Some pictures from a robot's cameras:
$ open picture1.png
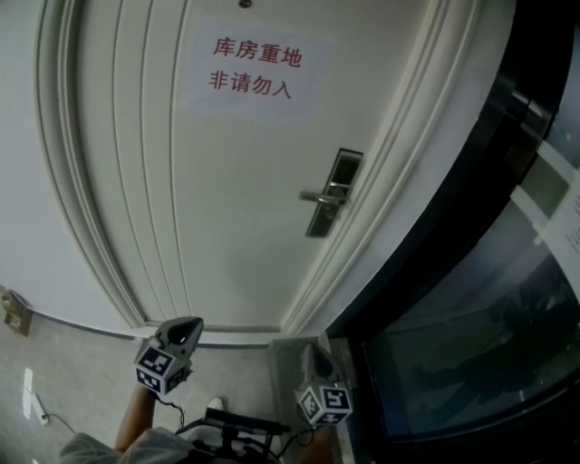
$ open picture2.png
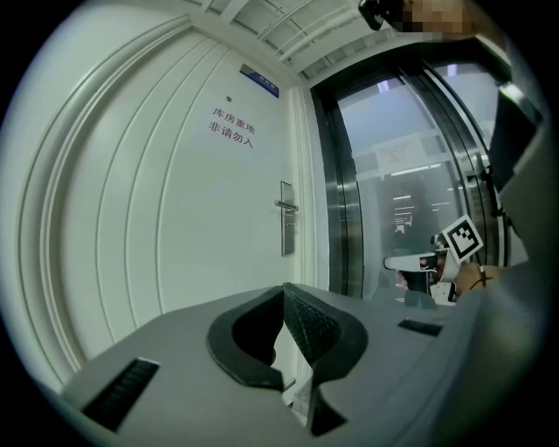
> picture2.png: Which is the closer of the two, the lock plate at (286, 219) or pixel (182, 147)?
pixel (182, 147)
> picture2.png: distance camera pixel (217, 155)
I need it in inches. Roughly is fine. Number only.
15
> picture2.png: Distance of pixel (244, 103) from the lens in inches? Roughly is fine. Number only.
19
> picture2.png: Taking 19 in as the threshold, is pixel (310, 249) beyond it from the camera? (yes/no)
yes
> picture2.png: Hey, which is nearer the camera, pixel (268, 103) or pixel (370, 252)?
pixel (268, 103)
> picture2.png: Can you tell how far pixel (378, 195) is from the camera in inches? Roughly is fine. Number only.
29
